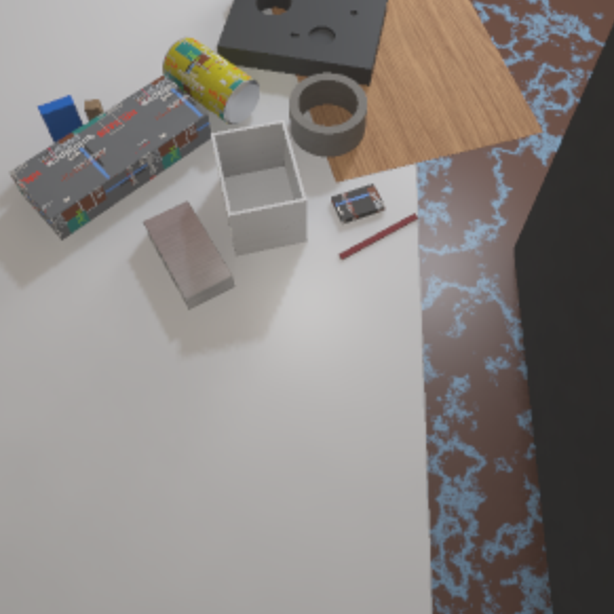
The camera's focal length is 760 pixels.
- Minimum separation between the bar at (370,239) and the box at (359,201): 2 centimetres
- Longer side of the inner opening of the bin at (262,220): 11 centimetres
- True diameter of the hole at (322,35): 4 centimetres
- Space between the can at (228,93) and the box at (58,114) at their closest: 12 centimetres
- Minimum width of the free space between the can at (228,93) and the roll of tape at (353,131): 4 centimetres
